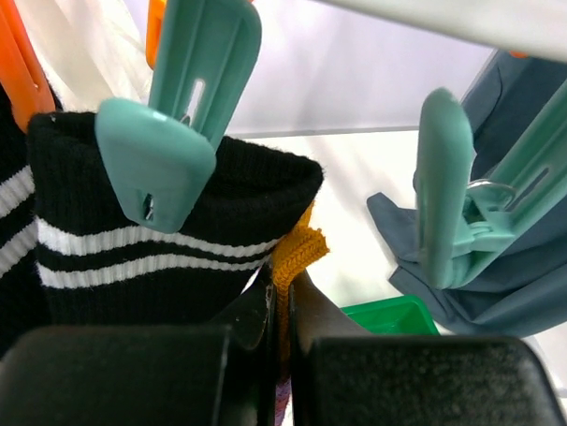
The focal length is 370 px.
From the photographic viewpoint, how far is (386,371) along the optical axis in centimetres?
3.2

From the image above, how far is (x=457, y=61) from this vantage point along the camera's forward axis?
2.589 ft

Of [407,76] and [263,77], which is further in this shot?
[407,76]

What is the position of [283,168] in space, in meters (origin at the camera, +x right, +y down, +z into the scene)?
(0.000, -0.012, 0.100)

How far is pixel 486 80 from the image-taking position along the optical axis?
414mm

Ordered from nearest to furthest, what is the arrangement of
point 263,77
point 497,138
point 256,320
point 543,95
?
point 256,320, point 543,95, point 497,138, point 263,77

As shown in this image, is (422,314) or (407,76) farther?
(407,76)

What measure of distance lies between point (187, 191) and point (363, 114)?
806mm

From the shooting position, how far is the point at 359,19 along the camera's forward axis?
2.129 ft

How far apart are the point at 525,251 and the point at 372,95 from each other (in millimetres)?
458

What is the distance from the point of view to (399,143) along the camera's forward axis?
2.748 feet

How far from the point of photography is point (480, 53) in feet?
2.600

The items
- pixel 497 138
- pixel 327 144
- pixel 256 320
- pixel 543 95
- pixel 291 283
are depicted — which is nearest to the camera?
pixel 256 320

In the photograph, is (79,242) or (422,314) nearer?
(79,242)

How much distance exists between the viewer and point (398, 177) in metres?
0.758

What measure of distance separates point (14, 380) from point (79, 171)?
0.197 feet

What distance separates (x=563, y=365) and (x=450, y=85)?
1.984 ft

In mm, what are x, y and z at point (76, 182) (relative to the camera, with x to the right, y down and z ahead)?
(-47, -7, 84)

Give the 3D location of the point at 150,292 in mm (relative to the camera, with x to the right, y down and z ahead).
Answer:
(-40, 24, 110)

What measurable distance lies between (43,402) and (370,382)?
0.028 m

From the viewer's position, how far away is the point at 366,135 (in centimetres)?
83.0

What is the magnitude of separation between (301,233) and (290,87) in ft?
2.137

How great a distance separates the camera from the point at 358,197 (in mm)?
696
